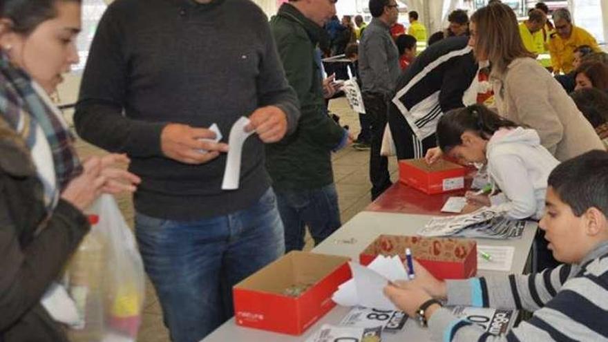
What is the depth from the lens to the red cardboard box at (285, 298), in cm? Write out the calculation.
Edge pixels: (233, 288), (338, 288)
Actual size across the line of sight: about 25.1 cm
Apparent size = 338 - 233 = 105 px
Focal length: about 710 px
Depth = focal length * actual size / apparent size = 710 * 25.1 / 105 = 169.7 cm
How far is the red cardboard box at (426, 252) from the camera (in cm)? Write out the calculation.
Edge pixels: (359, 254), (477, 261)
Actual size across the line of sight: about 32.0 cm
Apparent size = sqrt((477 - 359)^2 + (261 - 254)^2) = 118 px
Depth = focal length * actual size / apparent size = 710 * 32.0 / 118 = 192.5 cm
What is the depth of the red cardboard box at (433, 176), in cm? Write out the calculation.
Edge pixels: (398, 166), (468, 171)
Actual size across the line of sight: about 29.8 cm
Apparent size = sqrt((468 - 398)^2 + (171 - 166)^2) = 70 px
Depth = focal length * actual size / apparent size = 710 * 29.8 / 70 = 302.3 cm
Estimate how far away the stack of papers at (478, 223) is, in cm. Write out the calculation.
Edge pixels: (427, 222), (524, 226)
Actual size across the line of sight: about 31.9 cm
Apparent size = sqrt((524 - 427)^2 + (226 - 222)^2) = 97 px
Depth = focal length * actual size / apparent size = 710 * 31.9 / 97 = 233.5 cm
